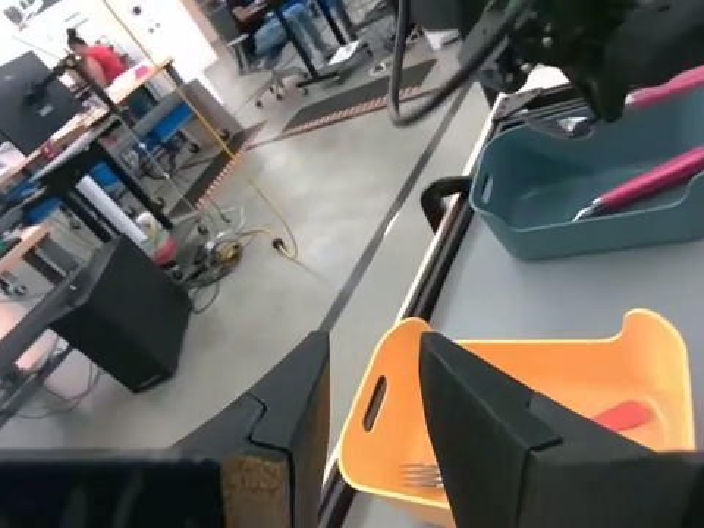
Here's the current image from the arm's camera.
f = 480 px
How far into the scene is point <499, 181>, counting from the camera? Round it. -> 0.53 m
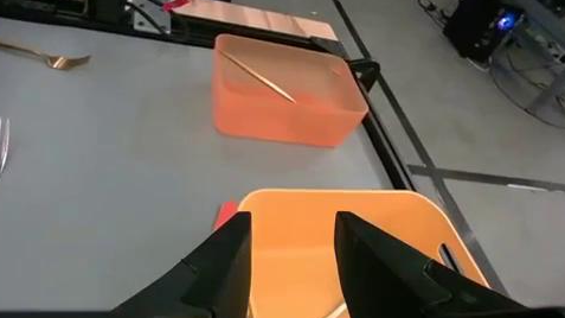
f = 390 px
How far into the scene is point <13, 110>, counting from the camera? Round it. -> 0.38 m
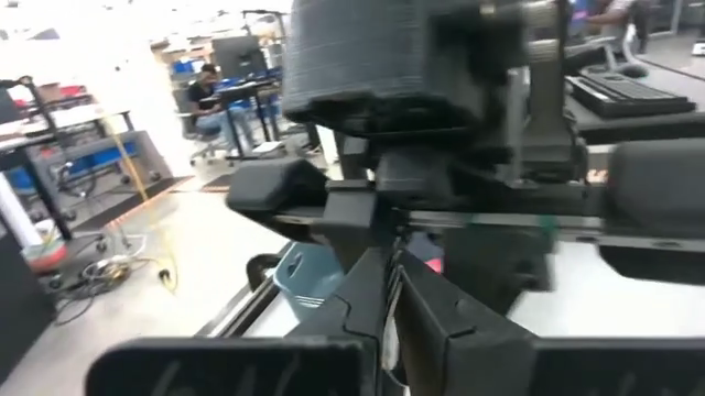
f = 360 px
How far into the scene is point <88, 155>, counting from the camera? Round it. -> 3.27 m
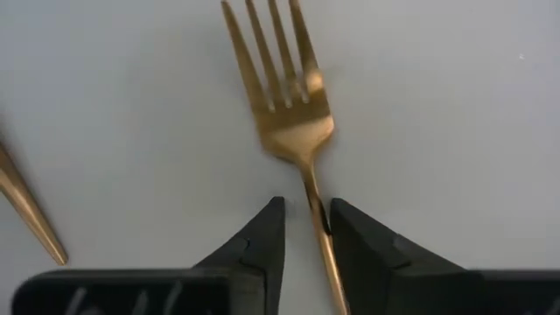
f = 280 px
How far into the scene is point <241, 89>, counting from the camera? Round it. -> 0.08 m
